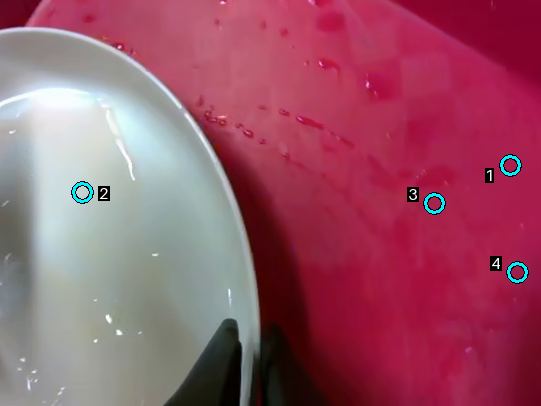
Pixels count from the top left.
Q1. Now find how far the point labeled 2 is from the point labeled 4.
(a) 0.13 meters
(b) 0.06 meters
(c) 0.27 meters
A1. (a)

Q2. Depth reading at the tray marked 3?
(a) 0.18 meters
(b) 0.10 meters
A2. (b)

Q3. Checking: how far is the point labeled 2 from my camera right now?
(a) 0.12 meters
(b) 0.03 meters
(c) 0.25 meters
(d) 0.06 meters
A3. (a)

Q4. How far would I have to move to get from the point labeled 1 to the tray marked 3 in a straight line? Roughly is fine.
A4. 0.02 meters

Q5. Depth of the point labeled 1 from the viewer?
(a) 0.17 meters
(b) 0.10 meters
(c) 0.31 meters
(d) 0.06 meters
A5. (b)

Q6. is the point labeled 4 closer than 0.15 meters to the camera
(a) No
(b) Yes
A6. (b)

